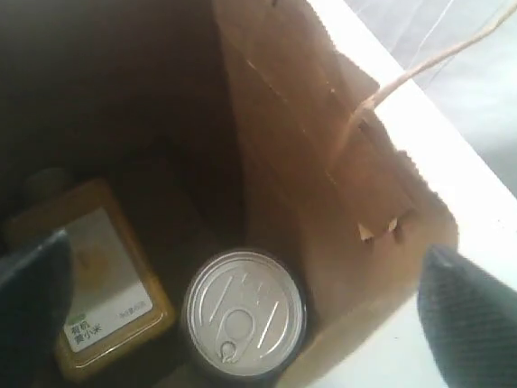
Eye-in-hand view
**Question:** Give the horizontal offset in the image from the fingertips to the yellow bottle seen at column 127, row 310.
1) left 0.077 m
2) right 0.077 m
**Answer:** 1

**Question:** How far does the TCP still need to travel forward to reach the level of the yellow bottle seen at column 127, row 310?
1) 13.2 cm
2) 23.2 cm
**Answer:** 1

